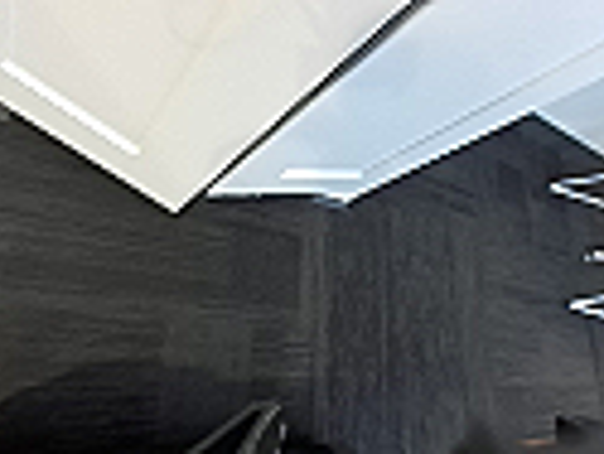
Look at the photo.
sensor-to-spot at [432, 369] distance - 110.4 cm
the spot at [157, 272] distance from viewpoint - 79.5 cm
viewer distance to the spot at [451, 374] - 114.1 cm
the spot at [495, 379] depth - 123.4 cm
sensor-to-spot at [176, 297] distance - 80.2 cm
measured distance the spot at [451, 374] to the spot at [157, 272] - 81.6 cm
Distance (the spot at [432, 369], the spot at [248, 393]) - 52.5 cm
